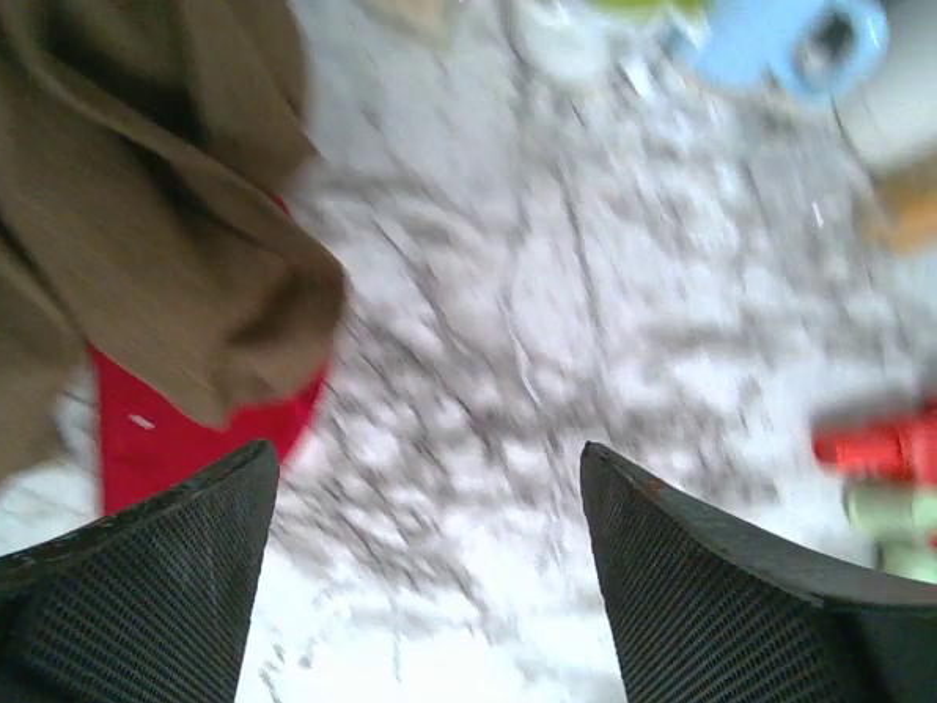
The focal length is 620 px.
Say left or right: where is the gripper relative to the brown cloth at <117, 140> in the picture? right
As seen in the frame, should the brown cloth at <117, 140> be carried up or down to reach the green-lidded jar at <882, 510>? down
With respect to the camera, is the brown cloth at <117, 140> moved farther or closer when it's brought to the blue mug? farther
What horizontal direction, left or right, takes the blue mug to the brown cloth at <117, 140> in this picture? left
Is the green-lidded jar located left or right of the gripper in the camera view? right
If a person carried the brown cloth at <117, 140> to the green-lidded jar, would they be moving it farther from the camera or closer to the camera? farther
